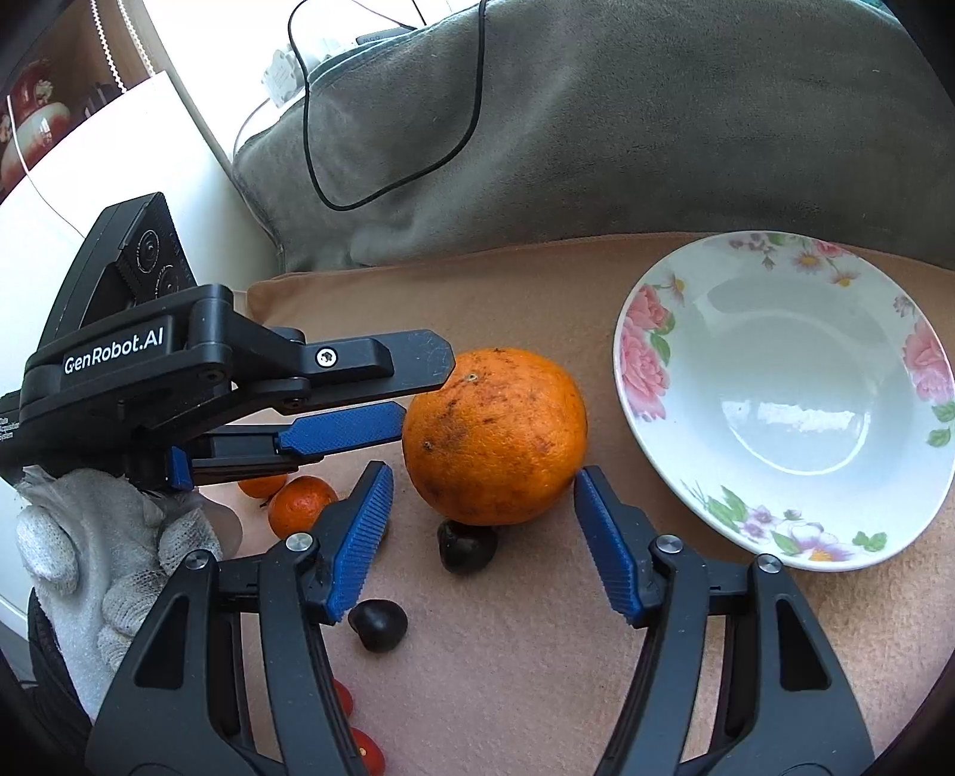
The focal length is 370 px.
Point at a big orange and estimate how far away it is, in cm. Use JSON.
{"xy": [494, 436], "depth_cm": 11.3}
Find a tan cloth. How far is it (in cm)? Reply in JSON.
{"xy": [538, 627], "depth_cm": 11.2}
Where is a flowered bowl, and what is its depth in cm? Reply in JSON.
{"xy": [651, 359], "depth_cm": 14.4}
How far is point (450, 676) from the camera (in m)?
0.106
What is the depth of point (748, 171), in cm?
14.2
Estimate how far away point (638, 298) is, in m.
0.158
